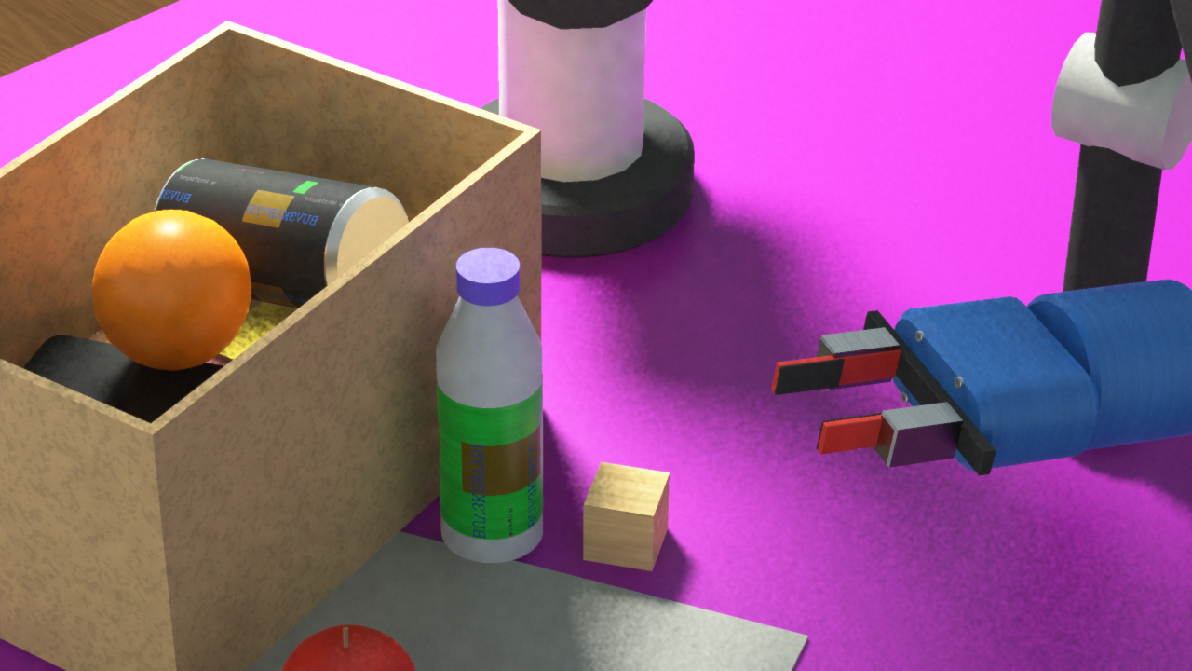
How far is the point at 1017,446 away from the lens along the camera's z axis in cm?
118.3

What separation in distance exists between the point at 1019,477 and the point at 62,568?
496 mm

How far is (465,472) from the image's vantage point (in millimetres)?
1411

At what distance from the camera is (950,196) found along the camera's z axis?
67.82 inches

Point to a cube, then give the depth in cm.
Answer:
(626, 516), 142.4 cm

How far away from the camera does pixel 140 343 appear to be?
4.516 feet

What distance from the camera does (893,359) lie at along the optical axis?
47.85 inches

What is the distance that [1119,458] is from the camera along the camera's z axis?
59.74 inches

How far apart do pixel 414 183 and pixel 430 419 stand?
13.6cm

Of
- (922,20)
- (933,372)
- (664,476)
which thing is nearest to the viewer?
(933,372)

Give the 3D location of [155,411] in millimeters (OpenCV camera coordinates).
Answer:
(-211, 36, 1394)

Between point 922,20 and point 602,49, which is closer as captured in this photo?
point 602,49

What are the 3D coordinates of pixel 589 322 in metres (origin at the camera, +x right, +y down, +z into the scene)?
(-0.004, -0.007, 1.613)

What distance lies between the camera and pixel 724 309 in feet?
5.330

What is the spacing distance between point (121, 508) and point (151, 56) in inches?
24.58

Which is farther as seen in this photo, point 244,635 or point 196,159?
point 196,159

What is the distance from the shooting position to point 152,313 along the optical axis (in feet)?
4.483

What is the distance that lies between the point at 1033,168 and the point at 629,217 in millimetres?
264
